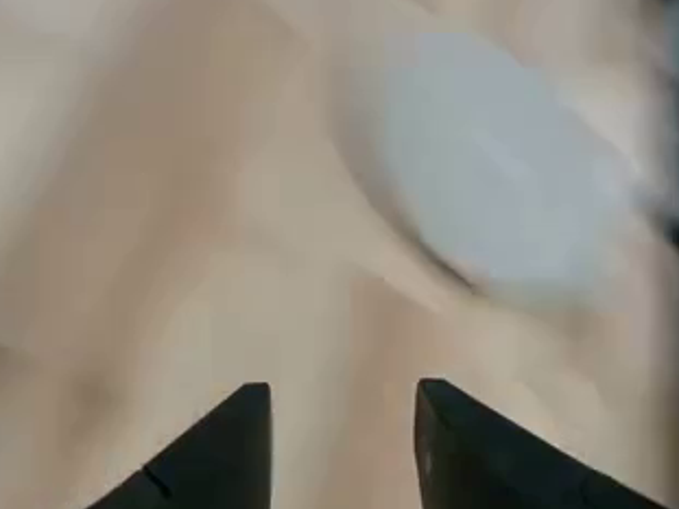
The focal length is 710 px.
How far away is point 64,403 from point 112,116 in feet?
0.480

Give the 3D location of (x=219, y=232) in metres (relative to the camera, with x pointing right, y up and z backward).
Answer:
(-0.060, 0.011, -0.349)

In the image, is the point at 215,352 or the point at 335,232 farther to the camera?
the point at 335,232

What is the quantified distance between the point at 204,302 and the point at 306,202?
0.289 ft

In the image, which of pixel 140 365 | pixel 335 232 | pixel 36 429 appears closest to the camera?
pixel 36 429

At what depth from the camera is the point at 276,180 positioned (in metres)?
0.381

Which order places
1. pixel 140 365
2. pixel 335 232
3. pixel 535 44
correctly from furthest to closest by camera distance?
1. pixel 535 44
2. pixel 335 232
3. pixel 140 365

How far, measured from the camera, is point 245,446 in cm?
8.0

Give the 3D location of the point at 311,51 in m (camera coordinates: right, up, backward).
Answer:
(-0.018, 0.123, -0.437)

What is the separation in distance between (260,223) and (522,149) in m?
0.207

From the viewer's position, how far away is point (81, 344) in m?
0.291

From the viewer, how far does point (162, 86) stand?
37.1 centimetres

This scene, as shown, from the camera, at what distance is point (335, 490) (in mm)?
320

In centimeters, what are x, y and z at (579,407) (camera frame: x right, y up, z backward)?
(13.9, -8.9, -41.8)

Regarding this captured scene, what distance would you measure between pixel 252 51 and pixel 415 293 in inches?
6.64

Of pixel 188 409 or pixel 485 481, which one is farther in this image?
pixel 188 409

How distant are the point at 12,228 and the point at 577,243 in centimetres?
34.1

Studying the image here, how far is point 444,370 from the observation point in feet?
1.250

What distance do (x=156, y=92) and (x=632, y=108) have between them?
15.59 inches

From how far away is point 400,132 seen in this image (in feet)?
1.419

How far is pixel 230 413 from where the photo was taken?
0.296ft

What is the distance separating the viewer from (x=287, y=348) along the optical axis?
13.38 inches

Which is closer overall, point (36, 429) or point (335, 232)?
point (36, 429)
